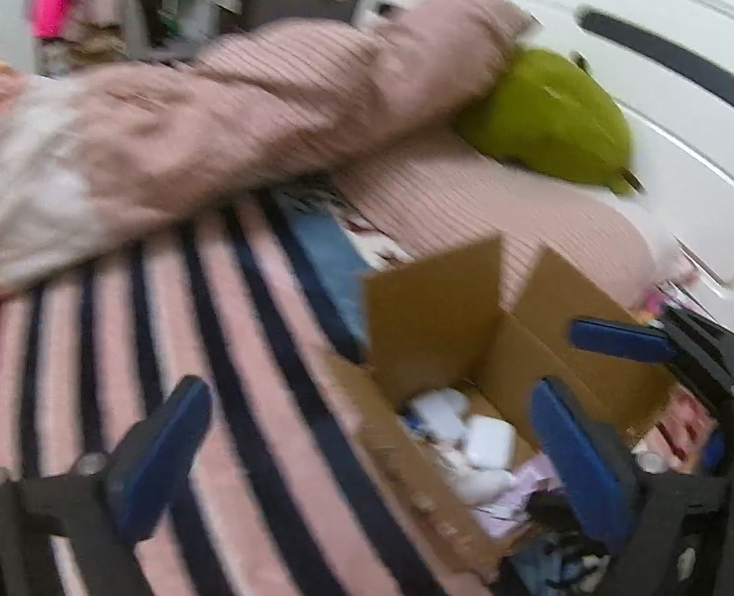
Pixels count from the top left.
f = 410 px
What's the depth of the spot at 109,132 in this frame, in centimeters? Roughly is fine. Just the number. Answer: 39
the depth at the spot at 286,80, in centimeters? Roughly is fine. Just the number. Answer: 44
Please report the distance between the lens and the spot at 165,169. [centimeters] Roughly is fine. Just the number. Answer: 41
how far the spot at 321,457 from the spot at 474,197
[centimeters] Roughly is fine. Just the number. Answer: 40
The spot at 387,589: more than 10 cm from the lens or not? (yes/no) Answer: yes
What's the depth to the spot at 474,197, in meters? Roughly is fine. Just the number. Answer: 0.54
